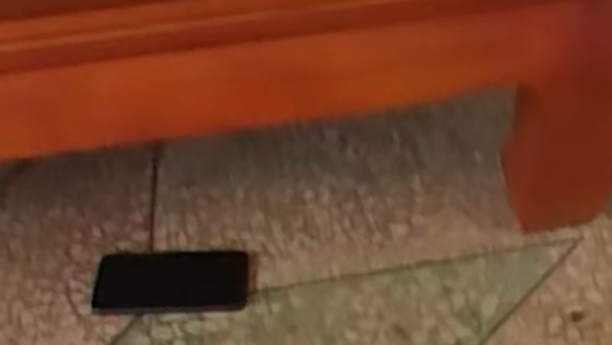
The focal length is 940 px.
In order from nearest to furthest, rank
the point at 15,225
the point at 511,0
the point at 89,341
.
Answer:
the point at 511,0
the point at 89,341
the point at 15,225

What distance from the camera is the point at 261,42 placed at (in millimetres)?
814

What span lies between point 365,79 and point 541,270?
0.307 m

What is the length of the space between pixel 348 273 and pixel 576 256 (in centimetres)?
24.4

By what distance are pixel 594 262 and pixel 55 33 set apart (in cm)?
58.6

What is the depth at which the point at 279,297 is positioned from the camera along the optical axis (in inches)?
38.87

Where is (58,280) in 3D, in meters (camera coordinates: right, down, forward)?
(-0.267, 0.117, 1.016)

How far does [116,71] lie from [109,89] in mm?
22

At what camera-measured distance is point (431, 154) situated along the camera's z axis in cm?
111.5

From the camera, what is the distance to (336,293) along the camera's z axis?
3.208 ft

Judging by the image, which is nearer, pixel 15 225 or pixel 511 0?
pixel 511 0

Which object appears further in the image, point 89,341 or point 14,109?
point 89,341

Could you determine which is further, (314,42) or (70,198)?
(70,198)

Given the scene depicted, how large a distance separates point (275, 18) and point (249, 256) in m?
0.311

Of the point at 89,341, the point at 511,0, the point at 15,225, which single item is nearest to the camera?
the point at 511,0

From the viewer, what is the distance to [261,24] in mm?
803

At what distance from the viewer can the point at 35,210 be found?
1103 millimetres

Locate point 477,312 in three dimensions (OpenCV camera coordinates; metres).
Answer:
(0.176, 0.144, 0.957)

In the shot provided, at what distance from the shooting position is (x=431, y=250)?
1.002 m

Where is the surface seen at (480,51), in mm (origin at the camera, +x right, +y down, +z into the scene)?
(152, -105, 819)

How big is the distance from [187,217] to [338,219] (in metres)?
0.169

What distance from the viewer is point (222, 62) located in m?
0.824

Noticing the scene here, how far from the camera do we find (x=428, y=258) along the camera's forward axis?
998 millimetres
